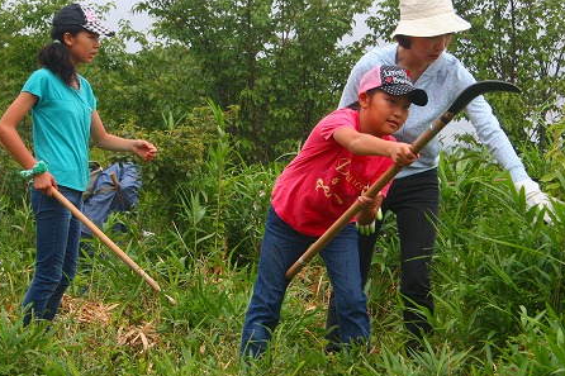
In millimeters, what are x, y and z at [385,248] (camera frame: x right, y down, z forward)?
(562, 331, 4931)

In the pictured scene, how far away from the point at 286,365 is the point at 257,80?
985 cm

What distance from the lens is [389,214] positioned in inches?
196

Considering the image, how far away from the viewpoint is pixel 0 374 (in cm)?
358

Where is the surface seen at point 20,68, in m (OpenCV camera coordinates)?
(-4.11, -1.87, 14.29)

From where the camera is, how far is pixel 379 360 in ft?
12.3

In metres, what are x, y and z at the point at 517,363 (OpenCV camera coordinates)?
(0.86, 0.64, 3.31)

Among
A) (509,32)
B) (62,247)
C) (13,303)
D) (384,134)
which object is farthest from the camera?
(509,32)

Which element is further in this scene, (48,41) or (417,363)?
(48,41)

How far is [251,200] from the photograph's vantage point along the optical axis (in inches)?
222

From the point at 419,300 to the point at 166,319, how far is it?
134cm

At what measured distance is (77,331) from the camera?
4.44 metres

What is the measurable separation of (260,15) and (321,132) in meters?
10.0

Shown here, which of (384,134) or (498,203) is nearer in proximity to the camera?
(384,134)

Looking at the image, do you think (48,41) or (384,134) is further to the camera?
(48,41)

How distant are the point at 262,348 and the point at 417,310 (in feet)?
2.35

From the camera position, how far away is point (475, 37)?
45.4 feet

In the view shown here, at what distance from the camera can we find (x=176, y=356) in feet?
13.7

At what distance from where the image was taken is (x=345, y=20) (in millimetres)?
13830

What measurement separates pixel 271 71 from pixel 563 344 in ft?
36.0

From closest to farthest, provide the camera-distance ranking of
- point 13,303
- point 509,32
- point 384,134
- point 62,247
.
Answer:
point 384,134 < point 62,247 < point 13,303 < point 509,32

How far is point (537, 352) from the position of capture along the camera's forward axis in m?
3.07

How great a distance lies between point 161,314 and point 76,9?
157 centimetres
